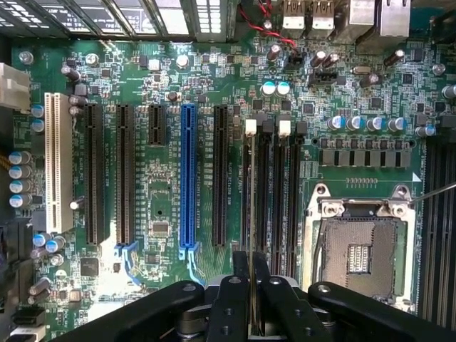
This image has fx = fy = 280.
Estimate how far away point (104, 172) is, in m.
0.18
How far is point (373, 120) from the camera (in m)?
0.18
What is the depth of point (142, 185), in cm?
18.6
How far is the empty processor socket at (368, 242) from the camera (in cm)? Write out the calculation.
Actual size ≈ 7.6 cm
Edges: (303, 239), (412, 245)
Size in the image = √((412 - 303)² + (245 - 239)²) = 109 px
Distance = focal length × actual size / size in the image = 280 × 7.6 / 109 = 19.5 cm
